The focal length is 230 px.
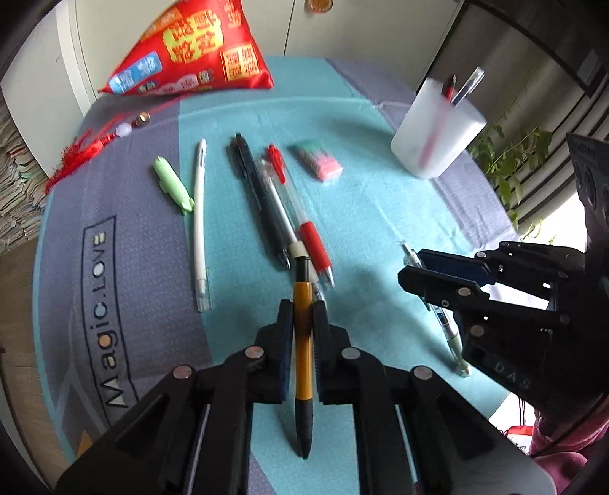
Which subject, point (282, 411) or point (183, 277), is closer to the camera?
point (282, 411)

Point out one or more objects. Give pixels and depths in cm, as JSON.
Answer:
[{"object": "teal cloth", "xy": [380, 213], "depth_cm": 19.5}]

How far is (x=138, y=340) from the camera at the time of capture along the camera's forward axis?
11.6cm

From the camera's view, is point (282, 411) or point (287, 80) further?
point (287, 80)

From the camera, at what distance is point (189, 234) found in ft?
0.508

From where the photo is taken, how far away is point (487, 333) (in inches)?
2.88

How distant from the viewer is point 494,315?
7.9cm

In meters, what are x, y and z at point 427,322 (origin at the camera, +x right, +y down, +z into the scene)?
(0.096, 0.058, 0.160)

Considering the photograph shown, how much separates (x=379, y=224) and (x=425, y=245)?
0.160 ft

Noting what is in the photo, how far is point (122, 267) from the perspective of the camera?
13.2 cm

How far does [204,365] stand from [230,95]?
28.4cm

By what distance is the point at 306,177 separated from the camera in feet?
0.643

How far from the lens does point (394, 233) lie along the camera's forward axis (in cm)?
18.9

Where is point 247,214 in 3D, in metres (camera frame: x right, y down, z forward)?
(-0.044, -0.025, 0.170)

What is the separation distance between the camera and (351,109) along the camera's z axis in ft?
0.845

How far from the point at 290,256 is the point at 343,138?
0.493 ft

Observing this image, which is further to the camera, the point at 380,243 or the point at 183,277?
the point at 380,243

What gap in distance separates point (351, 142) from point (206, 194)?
0.515 feet
